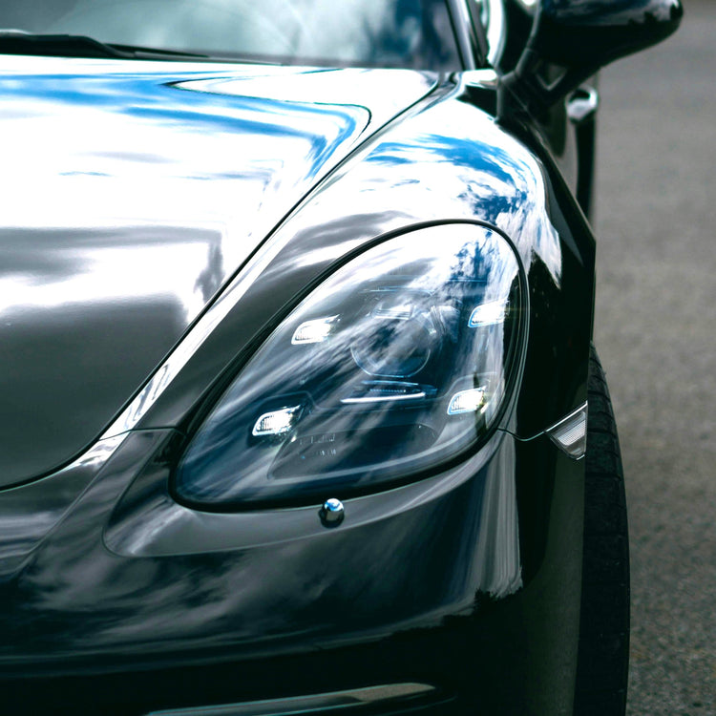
Compute the depth of the spot at pixel (302, 211) in camera coordinates. (in m) -> 2.00
Compute the depth of the headlight housing @ (368, 377) in camera coordinates. (in m) -> 1.88
Compute the depth of the spot at pixel (213, 402) in camera coordinates. (in m) -> 1.84
